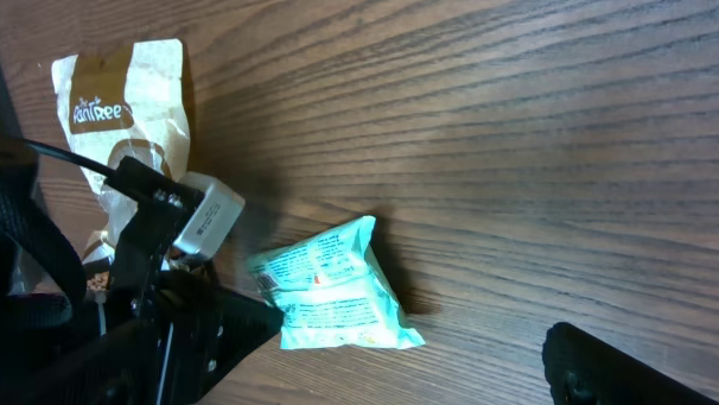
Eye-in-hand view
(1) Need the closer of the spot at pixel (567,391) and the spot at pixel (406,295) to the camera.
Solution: spot at pixel (567,391)
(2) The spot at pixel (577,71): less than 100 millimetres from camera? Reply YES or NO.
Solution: NO
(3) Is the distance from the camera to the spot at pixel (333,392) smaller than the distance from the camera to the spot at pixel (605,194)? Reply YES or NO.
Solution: NO
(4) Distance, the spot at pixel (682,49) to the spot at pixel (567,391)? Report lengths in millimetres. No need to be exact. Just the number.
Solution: 137
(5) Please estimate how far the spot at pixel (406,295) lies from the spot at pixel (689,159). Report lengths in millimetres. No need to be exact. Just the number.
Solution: 152
